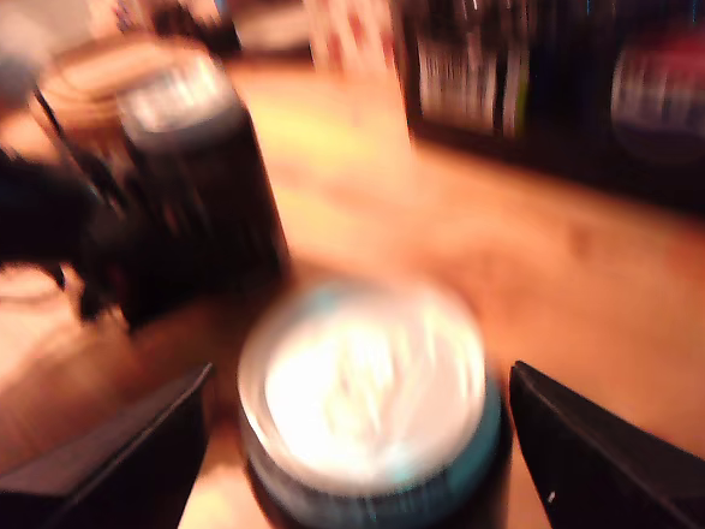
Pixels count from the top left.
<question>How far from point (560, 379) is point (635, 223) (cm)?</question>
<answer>13.1 centimeters</answer>
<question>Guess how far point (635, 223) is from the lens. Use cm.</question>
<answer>32.5 centimeters</answer>
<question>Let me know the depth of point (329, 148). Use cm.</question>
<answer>45.9 centimeters</answer>
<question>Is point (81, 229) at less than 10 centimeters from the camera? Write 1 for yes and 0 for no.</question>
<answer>0</answer>
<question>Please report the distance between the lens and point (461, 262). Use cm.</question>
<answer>32.1 centimeters</answer>
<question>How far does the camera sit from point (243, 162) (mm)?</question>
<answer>278 millimeters</answer>
